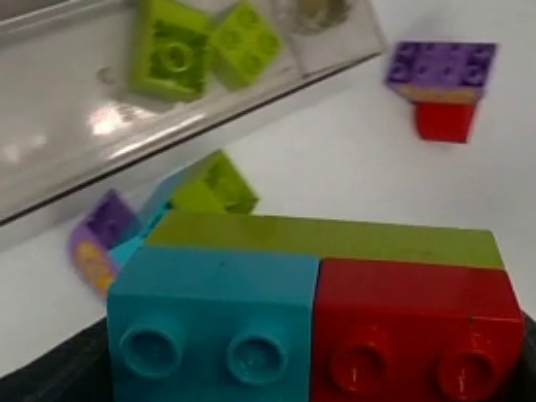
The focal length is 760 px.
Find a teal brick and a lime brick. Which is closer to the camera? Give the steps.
Teal brick: at (210, 325), depth ≈ 11.2 cm
Lime brick: at (193, 230), depth ≈ 13.3 cm
Depths: 11.2 < 13.3
Closer to the camera: teal brick
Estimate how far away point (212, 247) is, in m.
0.127
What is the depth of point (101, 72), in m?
0.350
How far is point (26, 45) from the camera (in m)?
0.330
